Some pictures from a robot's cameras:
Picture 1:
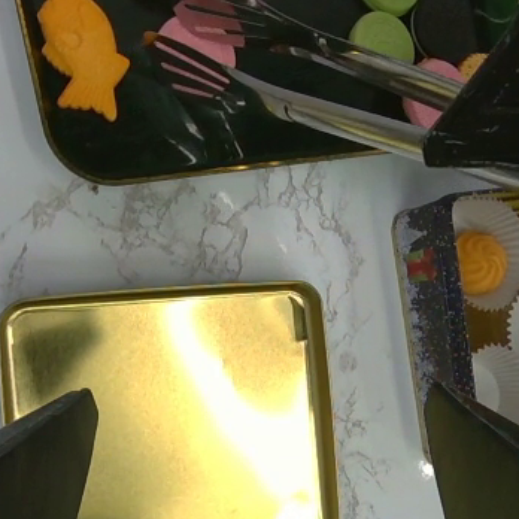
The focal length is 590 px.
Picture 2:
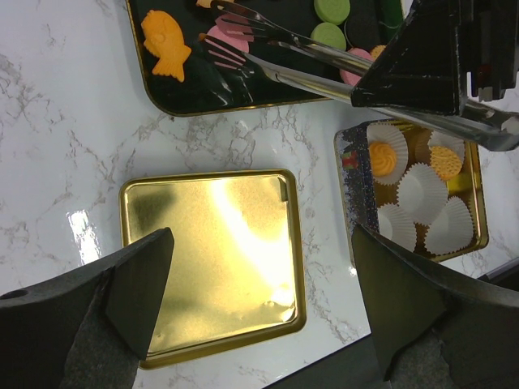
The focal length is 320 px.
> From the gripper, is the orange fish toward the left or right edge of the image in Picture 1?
Left
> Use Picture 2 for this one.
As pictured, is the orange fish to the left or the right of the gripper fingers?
Left
